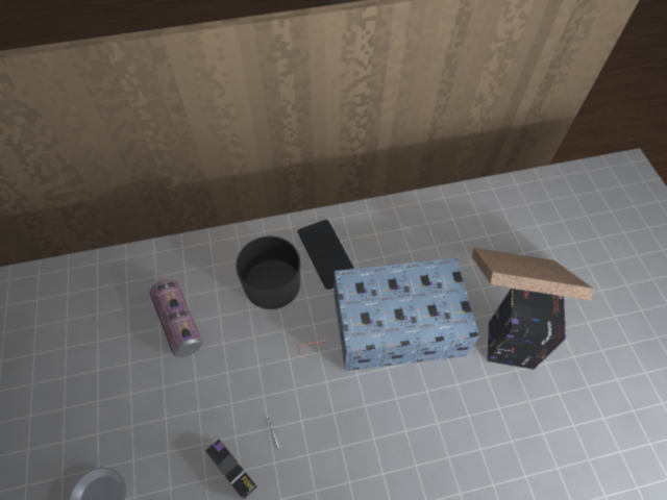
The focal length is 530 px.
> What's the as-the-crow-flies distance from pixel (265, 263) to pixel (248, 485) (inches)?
around 15.7 inches
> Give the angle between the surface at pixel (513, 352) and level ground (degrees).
around 90 deg
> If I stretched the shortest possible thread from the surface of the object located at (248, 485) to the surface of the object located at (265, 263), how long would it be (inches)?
around 9.4 inches
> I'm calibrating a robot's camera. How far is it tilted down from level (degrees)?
around 59 deg
